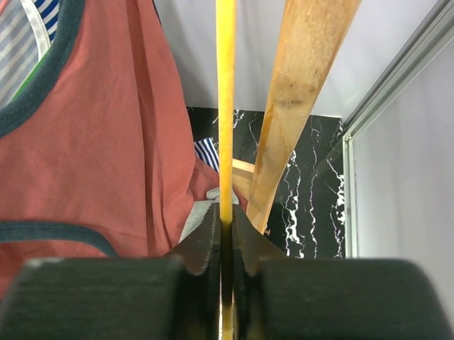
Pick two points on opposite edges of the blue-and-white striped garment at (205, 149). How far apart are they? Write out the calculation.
Real size ~ 5.4 cm
Edges: (201, 139), (212, 168)
Apparent size = sqrt((212 - 201)**2 + (168 - 139)**2) = 31 px
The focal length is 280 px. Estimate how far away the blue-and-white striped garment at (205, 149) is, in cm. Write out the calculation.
Depth = focal length * real size / apparent size = 280 * 5.4 / 31 = 48.8 cm
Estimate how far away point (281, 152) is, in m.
0.127
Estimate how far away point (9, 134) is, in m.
0.186
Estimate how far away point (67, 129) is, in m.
0.235
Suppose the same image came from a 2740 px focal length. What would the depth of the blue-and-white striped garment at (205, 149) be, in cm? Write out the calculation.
Depth = focal length * real size / apparent size = 2740 * 5.4 / 31 = 477.3 cm
